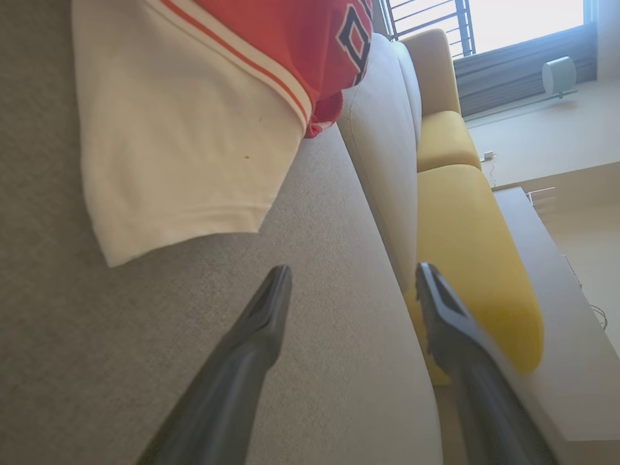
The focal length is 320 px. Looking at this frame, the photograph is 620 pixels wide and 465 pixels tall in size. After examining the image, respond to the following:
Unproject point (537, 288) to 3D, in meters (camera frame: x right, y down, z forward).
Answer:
(0.840, 0.210, 1.075)

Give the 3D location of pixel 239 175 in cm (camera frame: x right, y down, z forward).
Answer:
(-3.6, -3.0, 16.8)

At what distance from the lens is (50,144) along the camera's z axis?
122 mm

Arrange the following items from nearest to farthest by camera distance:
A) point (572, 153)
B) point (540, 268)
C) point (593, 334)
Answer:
point (593, 334) → point (540, 268) → point (572, 153)

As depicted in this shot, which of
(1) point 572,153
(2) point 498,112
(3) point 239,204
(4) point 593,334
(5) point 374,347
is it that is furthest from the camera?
(2) point 498,112

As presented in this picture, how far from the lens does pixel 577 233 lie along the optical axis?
1.508 m

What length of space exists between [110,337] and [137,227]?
0.044 meters

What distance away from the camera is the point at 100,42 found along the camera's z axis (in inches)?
5.44

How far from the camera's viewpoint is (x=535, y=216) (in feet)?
4.636

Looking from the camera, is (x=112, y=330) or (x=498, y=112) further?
(x=498, y=112)

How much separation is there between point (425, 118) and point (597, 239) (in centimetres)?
137.2

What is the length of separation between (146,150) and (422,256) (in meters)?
0.977

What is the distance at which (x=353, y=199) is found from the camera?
0.391 m

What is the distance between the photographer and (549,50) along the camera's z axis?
2.525 m

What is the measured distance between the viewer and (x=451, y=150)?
1.630m

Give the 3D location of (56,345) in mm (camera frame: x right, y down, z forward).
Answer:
(-87, 39, 117)

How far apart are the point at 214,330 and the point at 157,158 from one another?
88 millimetres

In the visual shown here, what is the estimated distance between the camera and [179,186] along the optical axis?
14.3cm

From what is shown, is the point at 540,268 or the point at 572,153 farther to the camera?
the point at 572,153

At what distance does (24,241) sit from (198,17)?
0.115 m

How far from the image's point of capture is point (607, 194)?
5.163 feet

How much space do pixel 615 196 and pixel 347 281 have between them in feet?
7.006
